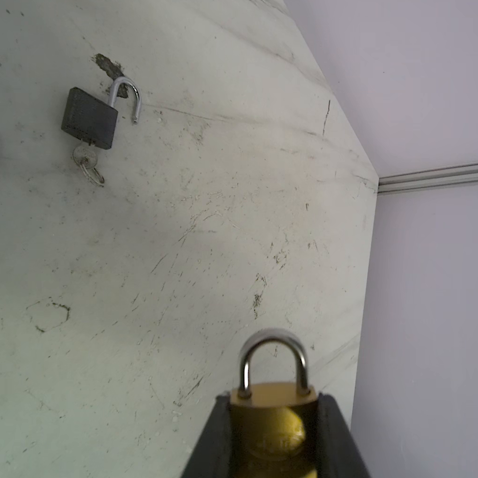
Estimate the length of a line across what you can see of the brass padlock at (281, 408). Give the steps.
Actual size: about 2.3 cm
Opposite edges: (230, 408), (316, 409)
Apparent size = sqrt((316 - 230)^2 + (409 - 408)^2) = 86 px
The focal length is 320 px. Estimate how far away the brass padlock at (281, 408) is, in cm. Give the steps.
Depth = focal length * actual size / apparent size = 320 * 2.3 / 86 = 8.6 cm
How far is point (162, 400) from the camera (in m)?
0.273
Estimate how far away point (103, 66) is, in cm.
24.1
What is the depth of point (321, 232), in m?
0.518
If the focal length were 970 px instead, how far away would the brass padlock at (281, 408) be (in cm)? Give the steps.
Depth = focal length * actual size / apparent size = 970 * 2.3 / 86 = 25.9 cm
